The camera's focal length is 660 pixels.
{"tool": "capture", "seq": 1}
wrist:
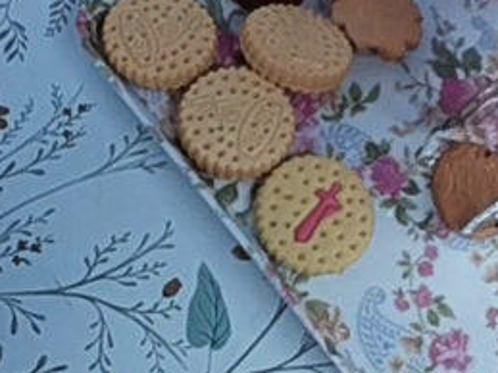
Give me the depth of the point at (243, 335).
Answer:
245 mm
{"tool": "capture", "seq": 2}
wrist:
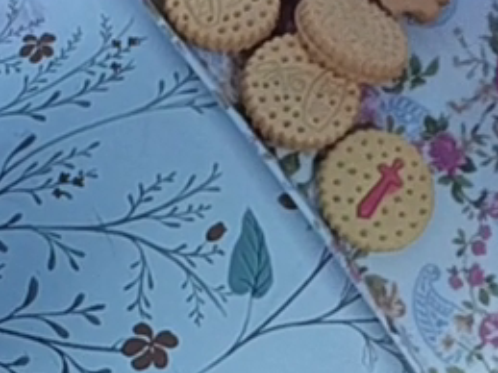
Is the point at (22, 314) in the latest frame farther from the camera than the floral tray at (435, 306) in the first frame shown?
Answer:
nope
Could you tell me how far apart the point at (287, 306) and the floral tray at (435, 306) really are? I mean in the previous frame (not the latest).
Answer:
62 mm
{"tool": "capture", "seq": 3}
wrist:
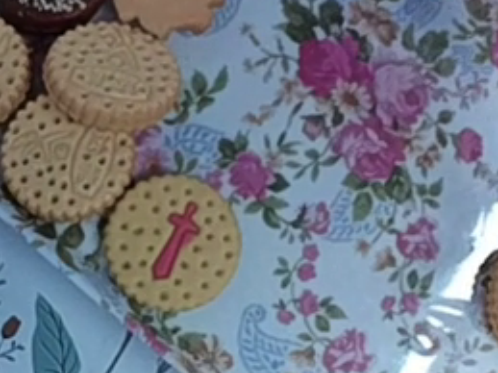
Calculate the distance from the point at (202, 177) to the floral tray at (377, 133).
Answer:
74 mm
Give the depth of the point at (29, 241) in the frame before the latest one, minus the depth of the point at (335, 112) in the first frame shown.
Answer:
-50 mm
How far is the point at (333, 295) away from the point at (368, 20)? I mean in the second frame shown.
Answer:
110 mm
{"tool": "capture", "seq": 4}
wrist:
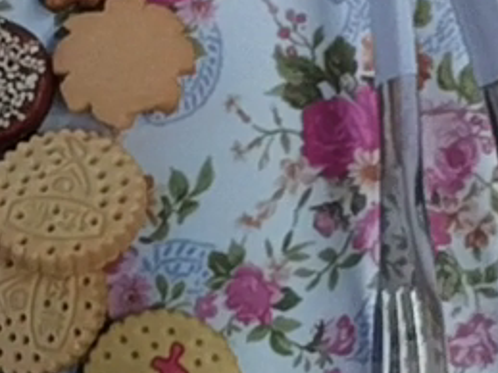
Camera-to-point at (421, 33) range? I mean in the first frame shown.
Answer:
287 mm
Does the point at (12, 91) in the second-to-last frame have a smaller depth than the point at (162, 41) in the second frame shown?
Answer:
yep
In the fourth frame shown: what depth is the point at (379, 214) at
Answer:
202 mm
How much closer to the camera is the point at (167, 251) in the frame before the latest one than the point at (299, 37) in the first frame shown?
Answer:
46 mm
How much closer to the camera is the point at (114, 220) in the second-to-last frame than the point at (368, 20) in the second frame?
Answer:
37 mm
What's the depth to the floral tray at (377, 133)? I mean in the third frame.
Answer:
262 mm
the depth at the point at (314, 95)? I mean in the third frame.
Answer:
259 mm
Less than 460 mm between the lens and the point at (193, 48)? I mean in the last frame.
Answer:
yep
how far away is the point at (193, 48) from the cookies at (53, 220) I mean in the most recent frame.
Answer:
66 mm
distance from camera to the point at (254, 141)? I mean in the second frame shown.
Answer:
245 mm
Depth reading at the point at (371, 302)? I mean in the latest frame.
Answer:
198 mm
